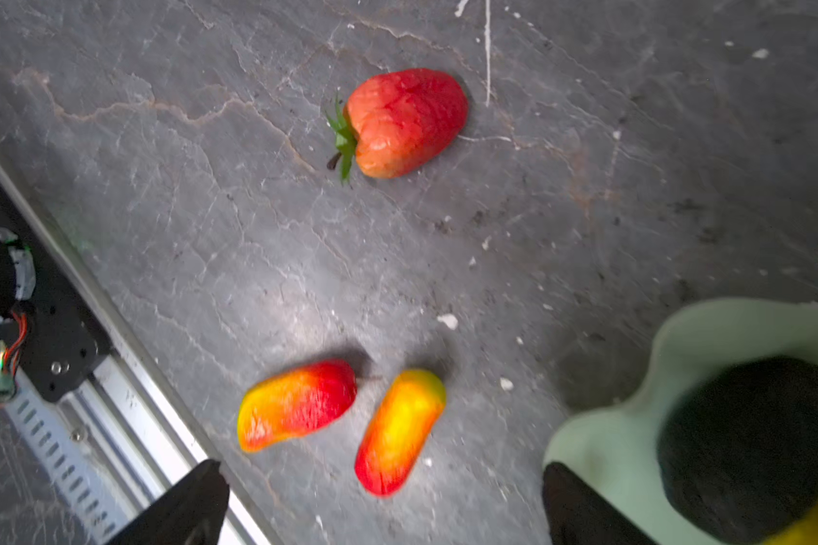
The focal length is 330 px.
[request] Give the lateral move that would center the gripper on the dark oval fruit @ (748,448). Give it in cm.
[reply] 16.7 cm to the right
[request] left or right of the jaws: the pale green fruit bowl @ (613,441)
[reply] right
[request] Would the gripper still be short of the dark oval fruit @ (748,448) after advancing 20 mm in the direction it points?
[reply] yes
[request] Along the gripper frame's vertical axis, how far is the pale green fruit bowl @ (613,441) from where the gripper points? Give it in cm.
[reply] 7.0 cm down
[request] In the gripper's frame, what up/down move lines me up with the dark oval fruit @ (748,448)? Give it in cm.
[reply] 4.2 cm down
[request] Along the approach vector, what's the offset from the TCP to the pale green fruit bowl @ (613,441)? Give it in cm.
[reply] about 6.7 cm
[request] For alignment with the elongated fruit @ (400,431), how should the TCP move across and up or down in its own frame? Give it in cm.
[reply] 0.7 cm to the right / 6.4 cm down
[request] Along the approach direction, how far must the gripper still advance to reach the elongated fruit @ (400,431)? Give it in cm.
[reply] about 7.0 cm
